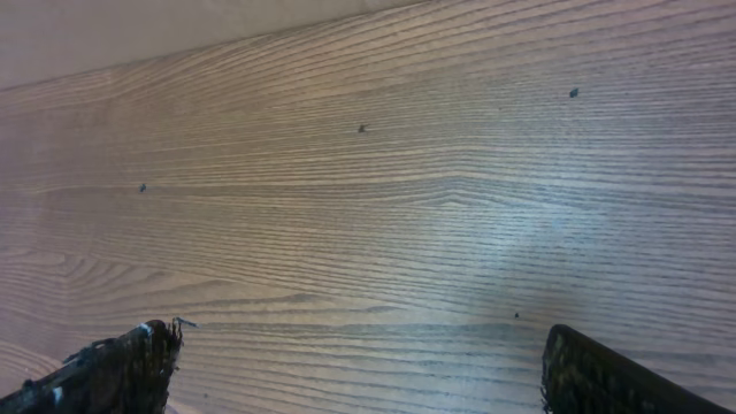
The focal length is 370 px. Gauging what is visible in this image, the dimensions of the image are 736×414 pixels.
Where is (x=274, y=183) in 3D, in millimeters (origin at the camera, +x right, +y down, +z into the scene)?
(-85, -20, 350)

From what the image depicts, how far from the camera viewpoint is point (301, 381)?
0.305 m

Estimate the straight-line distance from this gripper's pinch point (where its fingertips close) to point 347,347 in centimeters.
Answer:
21.3

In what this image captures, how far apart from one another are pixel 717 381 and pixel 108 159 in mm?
600

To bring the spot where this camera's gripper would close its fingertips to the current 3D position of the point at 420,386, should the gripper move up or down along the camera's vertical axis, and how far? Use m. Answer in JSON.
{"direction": "down", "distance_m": 0.095}

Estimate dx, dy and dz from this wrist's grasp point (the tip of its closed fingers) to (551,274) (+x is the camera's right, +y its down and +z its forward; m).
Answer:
(0.122, 0.010, 0.147)

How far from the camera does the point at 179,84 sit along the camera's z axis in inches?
17.06

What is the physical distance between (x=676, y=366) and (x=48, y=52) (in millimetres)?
716

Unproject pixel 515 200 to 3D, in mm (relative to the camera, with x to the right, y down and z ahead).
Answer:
(105, -3, 259)

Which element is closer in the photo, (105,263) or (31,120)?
(105,263)

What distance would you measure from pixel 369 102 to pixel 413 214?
0.348ft

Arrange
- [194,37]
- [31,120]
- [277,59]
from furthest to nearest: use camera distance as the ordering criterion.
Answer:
1. [31,120]
2. [194,37]
3. [277,59]

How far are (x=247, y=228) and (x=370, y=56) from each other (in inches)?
7.64

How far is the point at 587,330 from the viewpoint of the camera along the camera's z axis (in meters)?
0.229

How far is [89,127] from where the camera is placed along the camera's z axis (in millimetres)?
499

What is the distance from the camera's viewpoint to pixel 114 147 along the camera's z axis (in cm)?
46.7

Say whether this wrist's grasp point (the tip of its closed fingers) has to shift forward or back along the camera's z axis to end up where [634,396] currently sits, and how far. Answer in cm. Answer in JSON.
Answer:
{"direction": "back", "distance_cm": 3.1}

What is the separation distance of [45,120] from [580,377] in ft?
2.374

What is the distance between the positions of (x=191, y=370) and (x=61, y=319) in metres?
0.230

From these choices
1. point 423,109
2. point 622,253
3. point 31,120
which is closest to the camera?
point 622,253

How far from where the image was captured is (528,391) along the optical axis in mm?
237

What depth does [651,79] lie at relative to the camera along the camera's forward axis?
236mm

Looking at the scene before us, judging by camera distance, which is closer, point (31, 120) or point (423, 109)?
point (423, 109)

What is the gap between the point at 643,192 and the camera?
228 mm

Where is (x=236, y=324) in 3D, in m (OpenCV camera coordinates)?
(-0.118, 0.110, 0.341)

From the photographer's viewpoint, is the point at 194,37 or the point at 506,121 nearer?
the point at 506,121

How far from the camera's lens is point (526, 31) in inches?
10.82
